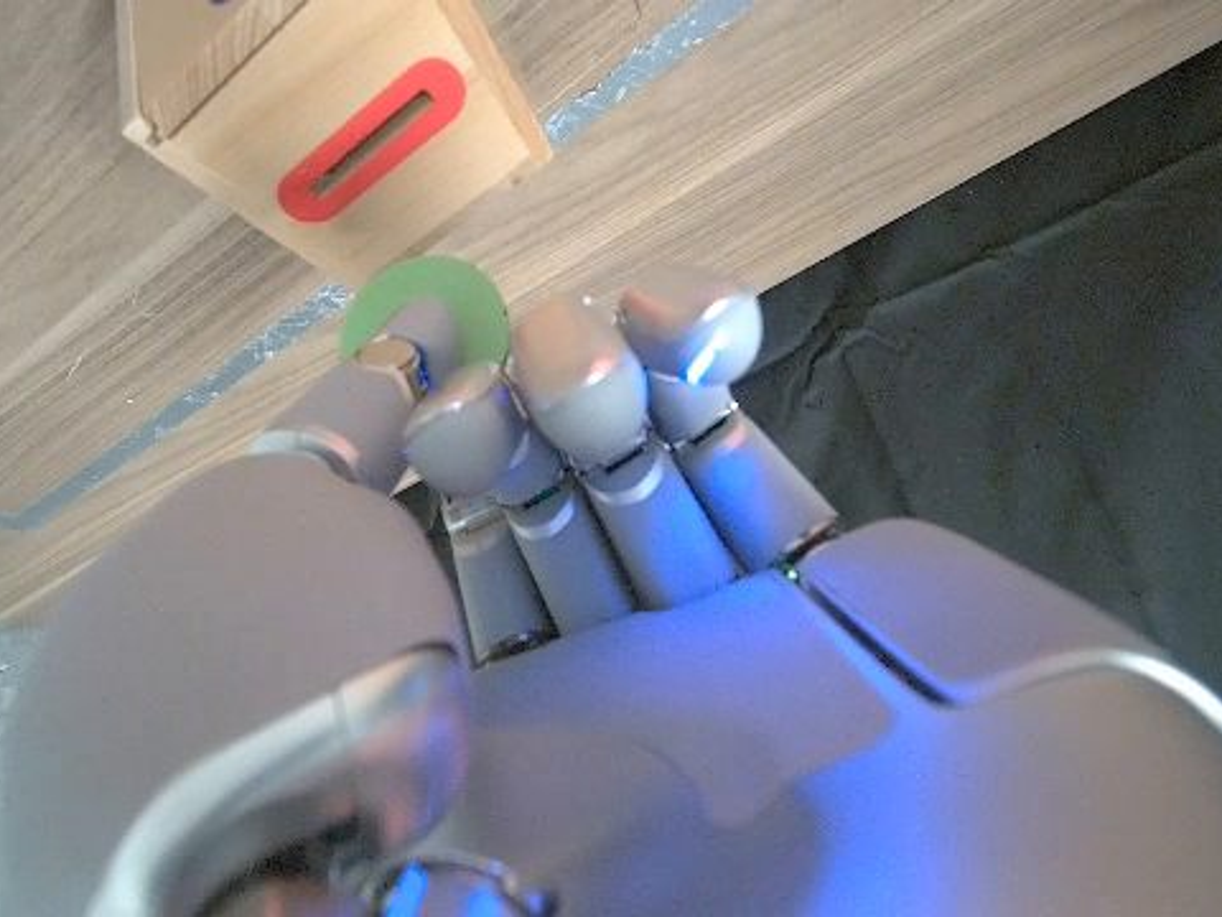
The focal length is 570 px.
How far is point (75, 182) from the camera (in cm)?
23.0
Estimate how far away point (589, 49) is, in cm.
25.4
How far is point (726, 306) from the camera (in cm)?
8.1
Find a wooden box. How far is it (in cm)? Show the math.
Position in the image: (327, 103)
Edges: (136, 142), (546, 142)
Apparent size = 546 - 136 = 410 px
Real size ≈ 11.4 cm
Distance from the camera = focal length * real size / apparent size = 570 * 11.4 / 410 = 15.8 cm
